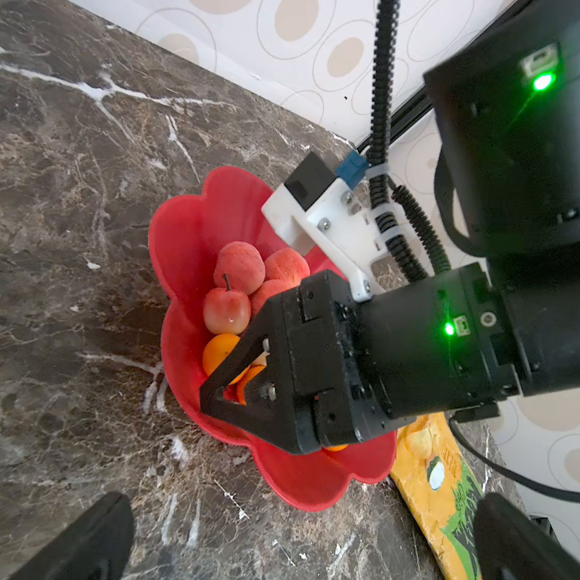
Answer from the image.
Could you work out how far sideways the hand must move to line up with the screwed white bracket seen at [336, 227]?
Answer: Around 19 mm right.
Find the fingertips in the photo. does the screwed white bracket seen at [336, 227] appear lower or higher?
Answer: The screwed white bracket seen at [336, 227] is higher in the photo.
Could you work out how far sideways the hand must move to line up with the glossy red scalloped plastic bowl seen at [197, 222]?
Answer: Around 74 mm left.
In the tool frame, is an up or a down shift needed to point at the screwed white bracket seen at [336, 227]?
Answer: It's up.
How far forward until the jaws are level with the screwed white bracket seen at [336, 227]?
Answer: Still 135 mm.
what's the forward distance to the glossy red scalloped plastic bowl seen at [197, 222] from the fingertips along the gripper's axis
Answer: Still 188 mm.
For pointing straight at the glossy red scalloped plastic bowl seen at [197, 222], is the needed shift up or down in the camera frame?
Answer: It's up.
